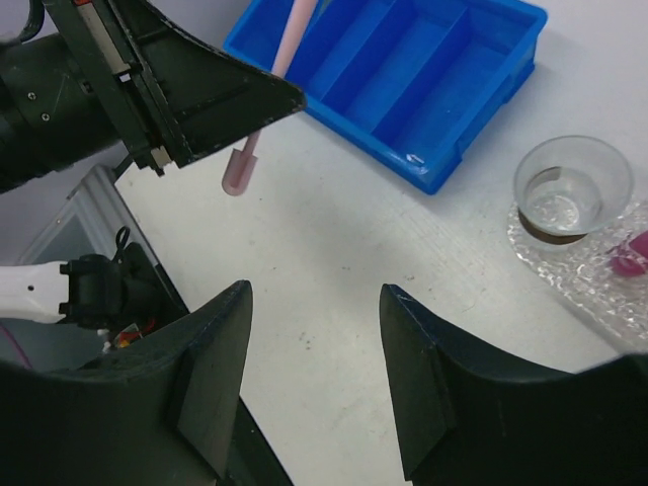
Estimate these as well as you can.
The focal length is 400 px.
I want to know how far the spot at 207,392 is from the camera. Answer: About 90 millimeters.
How much distance separates the camera from the spot at 646,330? Answer: About 364 millimeters.
Is the spot at 167,206 out past 800 millimeters from the camera? Yes or no? Answer: No.
Could you work out the distance between the spot at 646,330 and the spot at 207,392? Answer: About 429 millimeters.
Please report the distance between the lens and the spot at 71,184. Answer: About 723 millimeters.
Is the spot at 182,251 less than 940 millimeters out from the lens? Yes or no? Answer: Yes.
Quick one: depth of the spot at 157,440? Answer: About 64 millimeters.
If you stretched a string from the spot at 93,22 straight to the spot at 182,251, how long would it be? Answer: About 460 millimeters.
